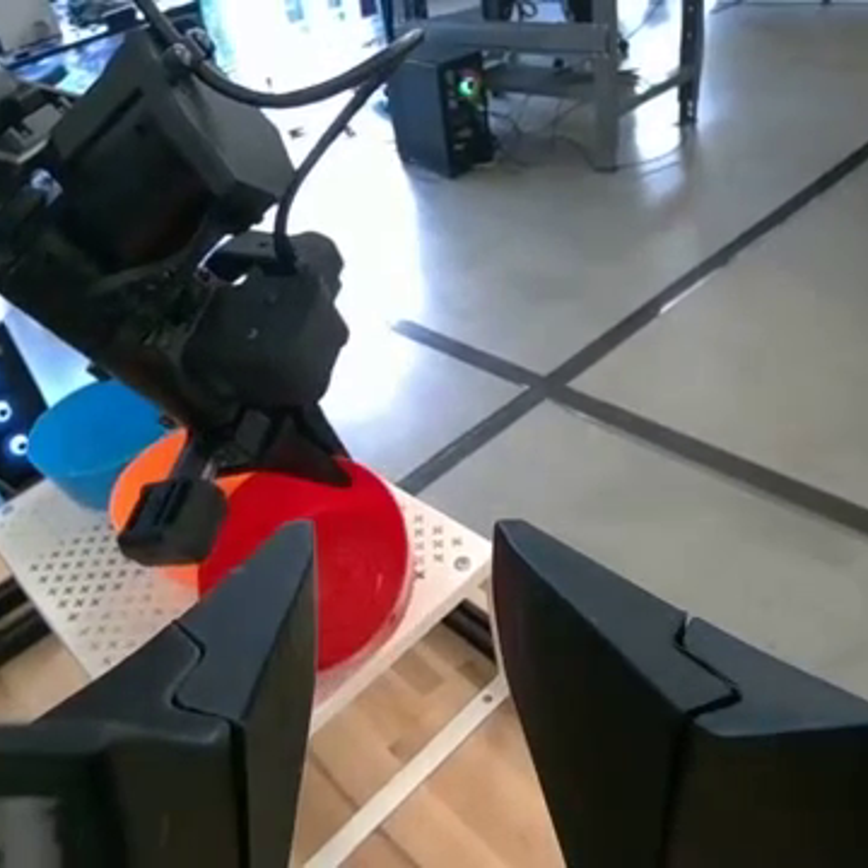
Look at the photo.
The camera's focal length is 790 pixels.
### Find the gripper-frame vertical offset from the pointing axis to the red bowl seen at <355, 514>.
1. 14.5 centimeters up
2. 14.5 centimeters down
2

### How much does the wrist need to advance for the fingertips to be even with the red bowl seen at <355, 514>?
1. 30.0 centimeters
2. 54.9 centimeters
1

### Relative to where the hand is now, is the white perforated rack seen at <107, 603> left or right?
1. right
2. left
2

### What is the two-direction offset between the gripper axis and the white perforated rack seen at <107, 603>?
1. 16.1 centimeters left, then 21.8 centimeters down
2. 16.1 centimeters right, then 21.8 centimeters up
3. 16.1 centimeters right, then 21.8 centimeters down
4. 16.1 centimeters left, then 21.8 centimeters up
1

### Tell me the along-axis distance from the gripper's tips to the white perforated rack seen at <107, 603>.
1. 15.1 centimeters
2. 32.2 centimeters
2

